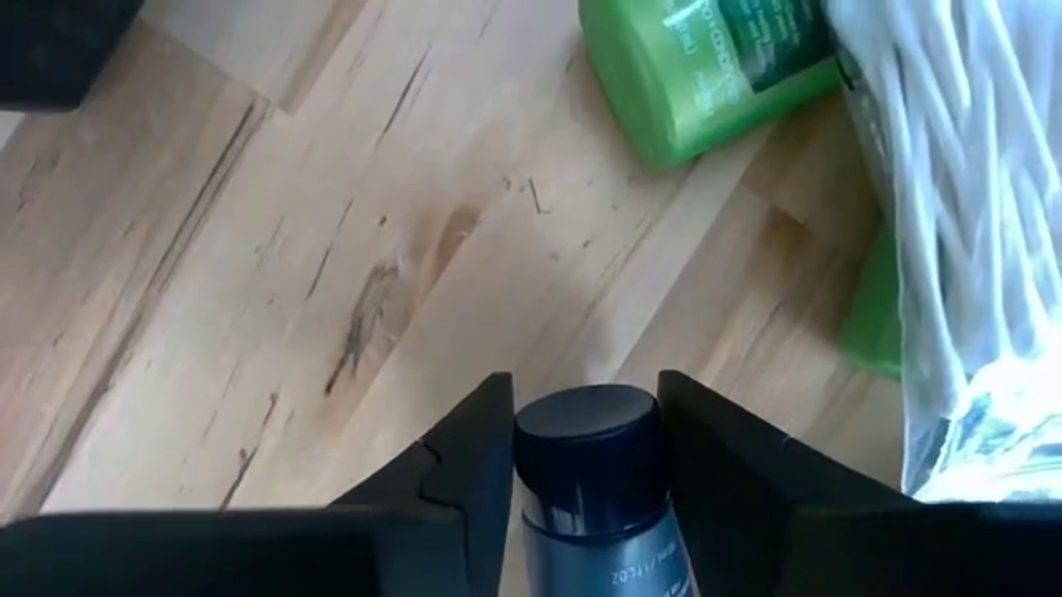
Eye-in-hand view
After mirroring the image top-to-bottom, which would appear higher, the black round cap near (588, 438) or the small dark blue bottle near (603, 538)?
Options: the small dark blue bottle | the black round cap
the small dark blue bottle

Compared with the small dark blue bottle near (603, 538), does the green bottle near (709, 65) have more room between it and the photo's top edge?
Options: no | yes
no

